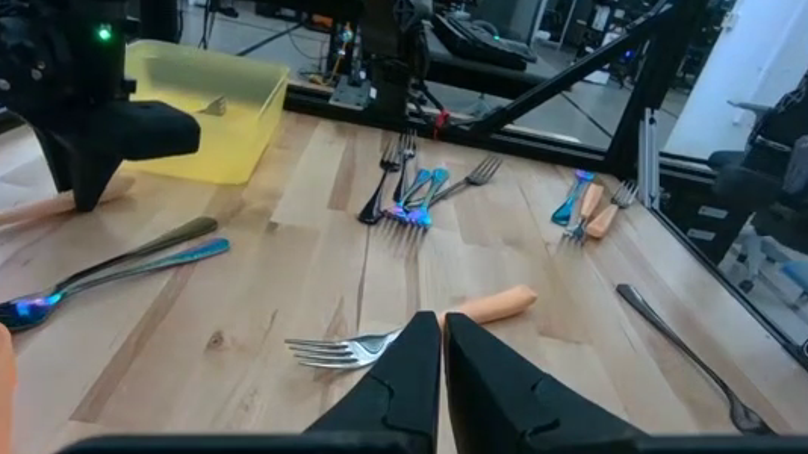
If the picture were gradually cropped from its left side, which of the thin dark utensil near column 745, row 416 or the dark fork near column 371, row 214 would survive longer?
The thin dark utensil.
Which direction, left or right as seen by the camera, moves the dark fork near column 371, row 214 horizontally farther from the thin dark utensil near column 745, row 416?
Left.
